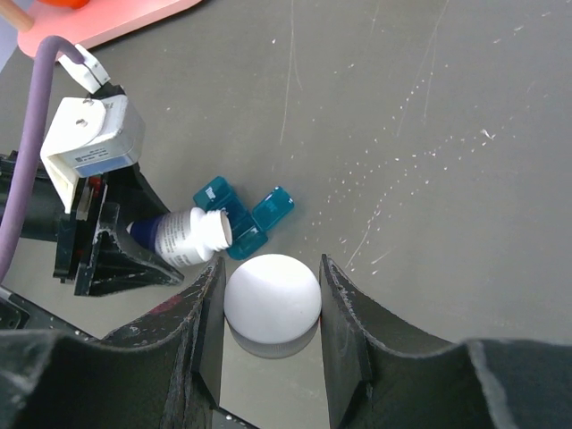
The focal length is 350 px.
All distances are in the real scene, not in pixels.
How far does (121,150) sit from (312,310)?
14.5 centimetres

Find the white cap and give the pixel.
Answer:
(273, 299)

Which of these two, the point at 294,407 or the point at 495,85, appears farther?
the point at 495,85

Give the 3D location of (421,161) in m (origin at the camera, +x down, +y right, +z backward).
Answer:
(-0.053, 0.129, -0.331)

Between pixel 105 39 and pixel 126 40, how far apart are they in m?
0.030

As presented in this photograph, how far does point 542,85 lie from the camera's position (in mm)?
320

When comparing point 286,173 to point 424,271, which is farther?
point 286,173

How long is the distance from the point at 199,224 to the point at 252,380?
0.482 feet

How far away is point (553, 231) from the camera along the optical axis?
0.914 ft

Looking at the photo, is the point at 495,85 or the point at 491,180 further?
the point at 495,85

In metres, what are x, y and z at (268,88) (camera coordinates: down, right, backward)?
(-0.155, -0.021, -0.418)

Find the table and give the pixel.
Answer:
(429,134)

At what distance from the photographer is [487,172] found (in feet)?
1.016

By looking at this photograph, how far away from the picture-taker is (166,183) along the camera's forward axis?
0.418 metres

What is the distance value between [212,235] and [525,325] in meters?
0.258

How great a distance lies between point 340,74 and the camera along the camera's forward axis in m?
0.392

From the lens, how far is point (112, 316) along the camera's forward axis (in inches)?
14.95

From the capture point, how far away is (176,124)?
445 mm

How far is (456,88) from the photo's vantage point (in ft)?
1.132
